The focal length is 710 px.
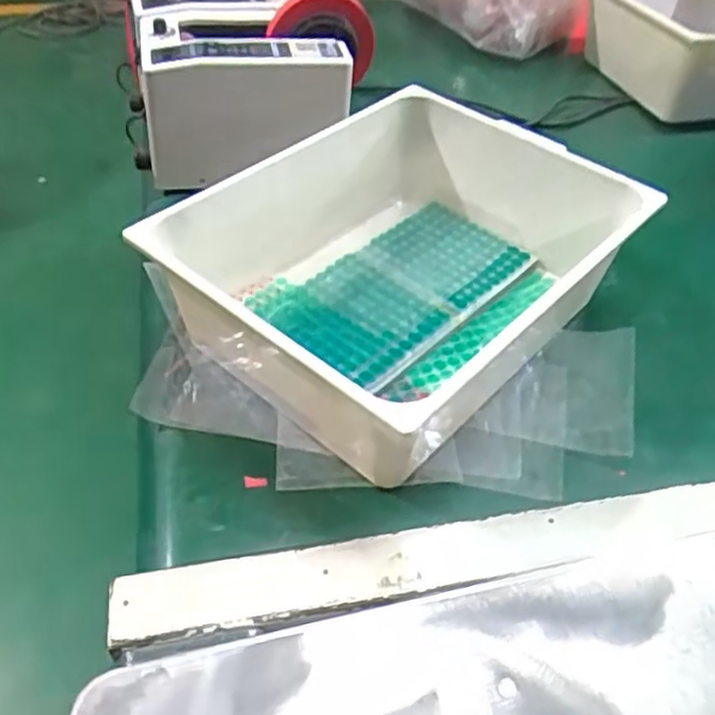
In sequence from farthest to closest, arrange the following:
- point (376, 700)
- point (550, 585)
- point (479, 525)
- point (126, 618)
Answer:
point (479, 525)
point (126, 618)
point (550, 585)
point (376, 700)

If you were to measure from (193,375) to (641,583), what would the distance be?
392mm

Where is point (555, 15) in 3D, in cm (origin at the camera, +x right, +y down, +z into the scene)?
(30.4, -52.7, 109.0)

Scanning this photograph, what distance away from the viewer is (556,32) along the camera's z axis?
1.129 meters

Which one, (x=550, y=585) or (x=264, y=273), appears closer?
(x=550, y=585)

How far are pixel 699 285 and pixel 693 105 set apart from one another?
1.198 feet

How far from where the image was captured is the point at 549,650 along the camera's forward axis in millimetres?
320

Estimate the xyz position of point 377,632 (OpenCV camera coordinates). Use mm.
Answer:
(9, 125, 323)

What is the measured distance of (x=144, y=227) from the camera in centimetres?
54.1

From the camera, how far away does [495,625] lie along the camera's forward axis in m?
0.328

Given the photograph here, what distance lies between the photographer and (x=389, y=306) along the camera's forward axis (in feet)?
2.090

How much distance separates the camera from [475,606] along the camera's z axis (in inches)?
13.17

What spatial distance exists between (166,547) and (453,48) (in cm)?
92.3

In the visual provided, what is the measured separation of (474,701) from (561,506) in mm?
243

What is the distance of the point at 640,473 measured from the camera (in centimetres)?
53.9

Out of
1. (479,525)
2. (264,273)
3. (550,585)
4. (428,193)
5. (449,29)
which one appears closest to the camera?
(550,585)

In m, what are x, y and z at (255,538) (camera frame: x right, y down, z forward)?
(-0.071, 0.126, 0.492)

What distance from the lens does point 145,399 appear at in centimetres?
56.8

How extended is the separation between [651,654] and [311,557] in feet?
0.766

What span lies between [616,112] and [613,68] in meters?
0.067

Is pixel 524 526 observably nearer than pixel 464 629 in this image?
No

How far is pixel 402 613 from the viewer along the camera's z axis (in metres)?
0.330

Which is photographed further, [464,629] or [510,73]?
[510,73]
